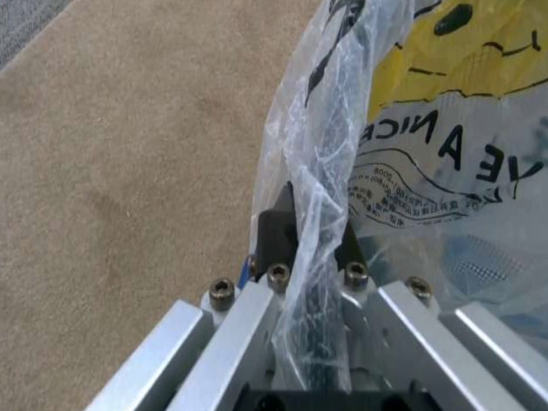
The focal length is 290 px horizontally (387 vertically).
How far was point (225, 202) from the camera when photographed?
0.457 meters

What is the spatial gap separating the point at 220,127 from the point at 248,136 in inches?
1.92

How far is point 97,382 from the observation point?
35.0 centimetres

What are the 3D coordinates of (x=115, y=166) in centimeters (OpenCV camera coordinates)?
(-24.7, -4.6, 44.2)

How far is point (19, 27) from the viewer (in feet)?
1.608

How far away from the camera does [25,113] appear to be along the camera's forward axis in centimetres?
44.1

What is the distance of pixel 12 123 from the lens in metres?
0.433

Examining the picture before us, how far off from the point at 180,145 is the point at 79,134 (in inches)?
6.10

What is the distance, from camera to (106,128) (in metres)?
0.459

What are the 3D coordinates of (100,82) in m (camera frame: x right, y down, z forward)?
(-0.296, -0.158, 0.484)

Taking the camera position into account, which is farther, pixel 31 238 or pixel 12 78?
pixel 12 78

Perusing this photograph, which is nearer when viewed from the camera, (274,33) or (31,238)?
(31,238)

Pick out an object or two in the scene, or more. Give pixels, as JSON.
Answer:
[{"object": "clear bag", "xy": [320, 170]}]

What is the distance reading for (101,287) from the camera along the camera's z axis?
1.261ft

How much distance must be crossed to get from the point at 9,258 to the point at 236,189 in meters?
0.314

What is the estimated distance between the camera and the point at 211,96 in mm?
517

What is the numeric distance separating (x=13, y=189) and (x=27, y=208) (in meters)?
0.032
